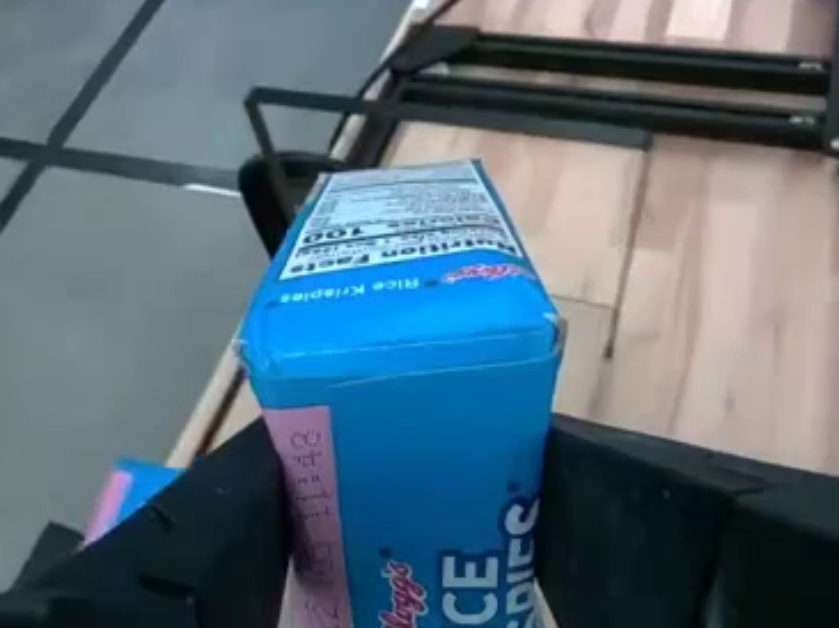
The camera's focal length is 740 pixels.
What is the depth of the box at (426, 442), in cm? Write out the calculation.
True span ≈ 3.2 cm
Endpoints: (275, 445), (543, 441)
Apparent span = √((543 − 275)² + (445 − 441)²) = 268 px
Depth = focal length × true span ÷ apparent span = 740 × 3.2 ÷ 268 = 8.8 cm
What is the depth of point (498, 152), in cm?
58.1
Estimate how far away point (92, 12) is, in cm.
234.3
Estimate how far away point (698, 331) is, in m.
0.461
